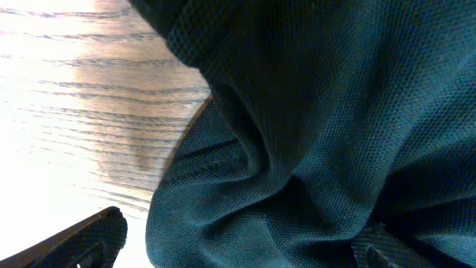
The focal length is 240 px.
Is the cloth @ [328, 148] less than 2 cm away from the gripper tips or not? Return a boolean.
False
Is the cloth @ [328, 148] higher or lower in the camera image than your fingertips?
Higher
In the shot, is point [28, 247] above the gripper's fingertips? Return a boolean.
False
